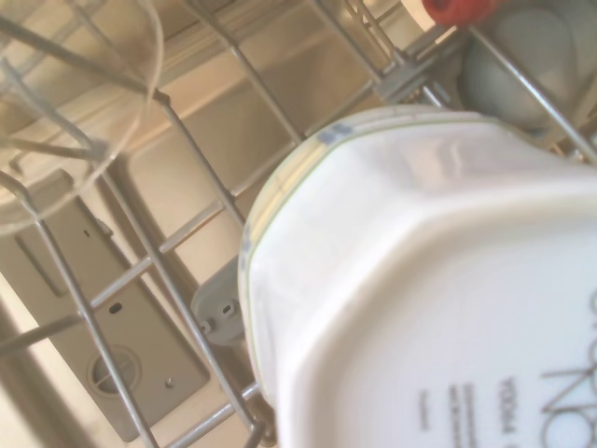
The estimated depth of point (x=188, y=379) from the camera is 43.2 centimeters.
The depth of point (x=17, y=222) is 42.7 centimeters.
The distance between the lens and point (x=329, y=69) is 50.0 centimeters.
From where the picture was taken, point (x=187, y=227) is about 47.2 centimeters away.
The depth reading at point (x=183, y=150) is 48.0 centimeters.
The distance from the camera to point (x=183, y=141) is 48.0 centimeters.
